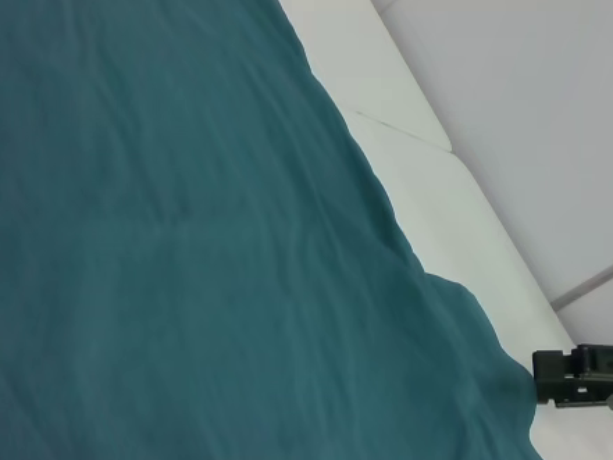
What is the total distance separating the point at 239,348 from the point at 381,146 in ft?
1.178

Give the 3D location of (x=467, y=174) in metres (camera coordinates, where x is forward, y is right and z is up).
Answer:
(0.858, 0.164, 0.057)

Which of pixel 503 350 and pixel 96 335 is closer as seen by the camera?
pixel 96 335

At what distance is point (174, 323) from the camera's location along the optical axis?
339 millimetres

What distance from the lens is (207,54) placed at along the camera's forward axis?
0.513 m

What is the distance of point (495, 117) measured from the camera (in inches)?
34.14

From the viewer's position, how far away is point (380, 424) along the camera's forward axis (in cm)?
41.7

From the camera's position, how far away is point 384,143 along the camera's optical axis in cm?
70.2

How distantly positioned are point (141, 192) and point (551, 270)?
1.825 feet

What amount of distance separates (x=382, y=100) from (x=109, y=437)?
21.33 inches

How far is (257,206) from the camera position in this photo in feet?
1.481

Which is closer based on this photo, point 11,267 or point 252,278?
point 11,267

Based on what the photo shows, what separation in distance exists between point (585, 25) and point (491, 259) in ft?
0.836

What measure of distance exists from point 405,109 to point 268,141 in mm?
330

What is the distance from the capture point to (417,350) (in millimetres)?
494

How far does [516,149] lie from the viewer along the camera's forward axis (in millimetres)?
854

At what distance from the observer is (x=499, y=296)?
70.2 centimetres

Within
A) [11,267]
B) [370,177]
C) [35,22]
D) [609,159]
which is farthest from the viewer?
[609,159]

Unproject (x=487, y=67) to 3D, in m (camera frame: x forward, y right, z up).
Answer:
(0.874, 0.186, 0.168)

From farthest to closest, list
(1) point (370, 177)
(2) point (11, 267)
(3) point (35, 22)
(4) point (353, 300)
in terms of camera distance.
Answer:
(1) point (370, 177)
(4) point (353, 300)
(3) point (35, 22)
(2) point (11, 267)

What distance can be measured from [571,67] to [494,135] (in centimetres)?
10.0

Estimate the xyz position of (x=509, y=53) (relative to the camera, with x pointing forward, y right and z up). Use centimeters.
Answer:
(86.0, 20.6, 17.9)

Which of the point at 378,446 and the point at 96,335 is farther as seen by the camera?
the point at 378,446
